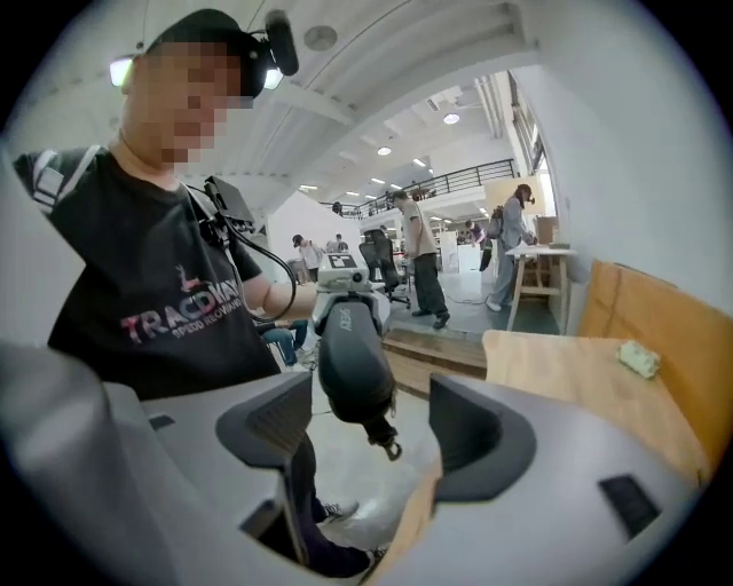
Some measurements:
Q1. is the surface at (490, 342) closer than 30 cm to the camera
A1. no

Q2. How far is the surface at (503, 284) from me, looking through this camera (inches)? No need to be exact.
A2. 68 in from the camera.

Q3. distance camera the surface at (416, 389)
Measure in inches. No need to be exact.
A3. Estimated at 48 in.

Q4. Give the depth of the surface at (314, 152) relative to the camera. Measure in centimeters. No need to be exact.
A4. I'd say 199 cm.

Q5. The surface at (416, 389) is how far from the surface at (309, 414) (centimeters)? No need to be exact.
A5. Around 139 cm.

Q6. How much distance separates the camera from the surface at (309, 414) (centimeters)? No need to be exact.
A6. Close to 10 cm.

